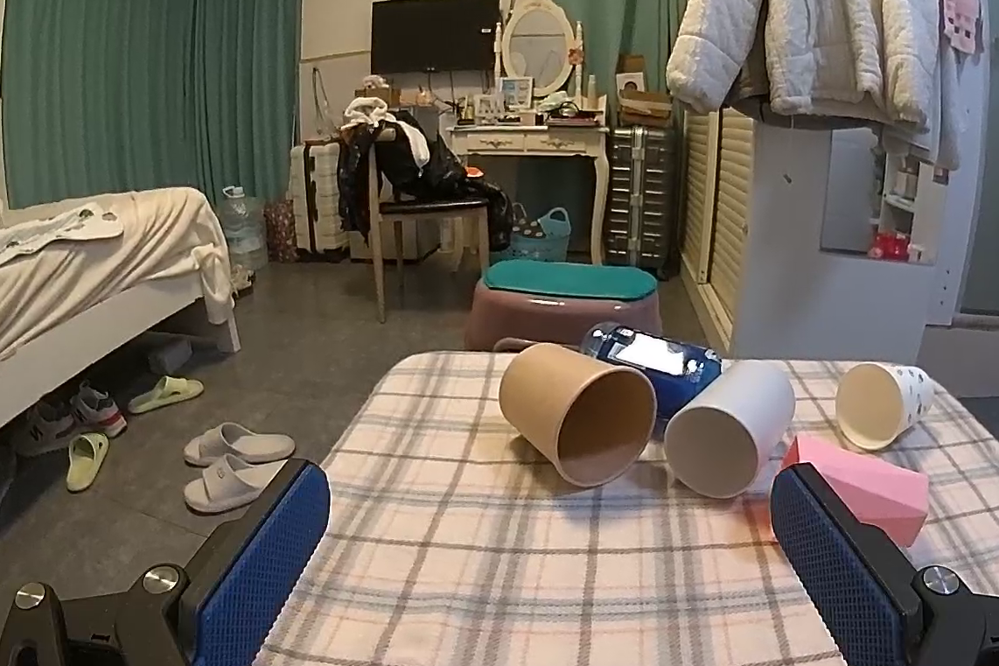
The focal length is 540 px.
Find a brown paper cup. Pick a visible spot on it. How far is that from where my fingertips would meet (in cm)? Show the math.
Where the fingertips would meet: at (547, 453), depth ≈ 13.1 cm
Brown paper cup: at (547, 410), depth ≈ 34.7 cm
Forward = object depth - fingertip depth = 34.7 - 13.1 = 21.6 cm
Right of the fingertips ≈ 0.0 cm
Down from the fingertips ≈ 2.8 cm
Total distance = sqrt(forward^2 + right^2 + down^2) = sqrt(21.6^2 + 0.0^2 + 2.8^2) = 21.8 cm
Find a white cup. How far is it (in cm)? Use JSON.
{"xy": [882, 402], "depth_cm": 37.3}
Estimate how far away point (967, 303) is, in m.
1.330
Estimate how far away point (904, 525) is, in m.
0.256
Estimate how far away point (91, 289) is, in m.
1.010
